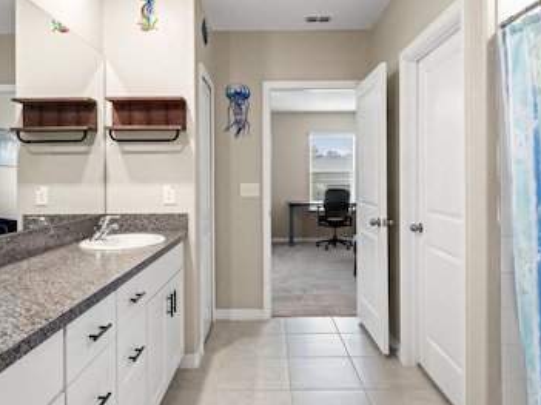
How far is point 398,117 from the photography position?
282 centimetres

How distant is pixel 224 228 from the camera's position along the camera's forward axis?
11.7ft

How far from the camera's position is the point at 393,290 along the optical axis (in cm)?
311

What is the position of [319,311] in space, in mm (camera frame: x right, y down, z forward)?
(441, 969, 3872)

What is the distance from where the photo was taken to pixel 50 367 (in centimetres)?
108

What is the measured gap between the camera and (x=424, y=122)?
255 centimetres

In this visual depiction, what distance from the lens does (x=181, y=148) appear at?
2.65 metres

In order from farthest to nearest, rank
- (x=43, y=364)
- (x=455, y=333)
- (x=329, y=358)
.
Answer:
(x=329, y=358), (x=455, y=333), (x=43, y=364)

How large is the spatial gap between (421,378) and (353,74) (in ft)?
7.70

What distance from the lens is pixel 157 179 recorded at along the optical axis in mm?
2663

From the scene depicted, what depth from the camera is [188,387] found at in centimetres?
248

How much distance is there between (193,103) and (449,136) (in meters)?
1.50

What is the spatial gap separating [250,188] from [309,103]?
402cm

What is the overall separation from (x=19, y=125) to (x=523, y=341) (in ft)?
7.30

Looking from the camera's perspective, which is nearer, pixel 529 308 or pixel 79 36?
pixel 529 308

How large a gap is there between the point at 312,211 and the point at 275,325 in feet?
15.3

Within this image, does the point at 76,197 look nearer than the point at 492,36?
No

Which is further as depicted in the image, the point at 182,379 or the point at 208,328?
the point at 208,328

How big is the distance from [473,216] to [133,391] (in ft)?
5.14

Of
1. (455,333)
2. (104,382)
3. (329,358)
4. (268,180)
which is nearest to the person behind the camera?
(104,382)

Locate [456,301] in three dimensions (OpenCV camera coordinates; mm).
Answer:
(949, 495, 2203)

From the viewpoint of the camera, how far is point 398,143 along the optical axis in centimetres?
285

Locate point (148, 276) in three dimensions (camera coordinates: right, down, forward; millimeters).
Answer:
(-547, 327, 1926)
